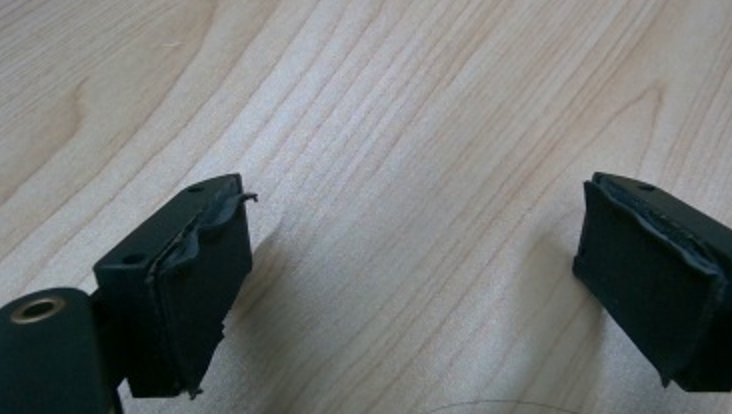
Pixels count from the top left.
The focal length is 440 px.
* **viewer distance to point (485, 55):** 12.8 cm
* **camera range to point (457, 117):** 12.0 cm
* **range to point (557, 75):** 12.4 cm
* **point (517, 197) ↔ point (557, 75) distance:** 4.3 cm
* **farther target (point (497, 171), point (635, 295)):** point (497, 171)
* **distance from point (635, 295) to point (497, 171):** 5.0 cm
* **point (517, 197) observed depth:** 10.9 cm
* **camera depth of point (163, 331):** 6.7 cm
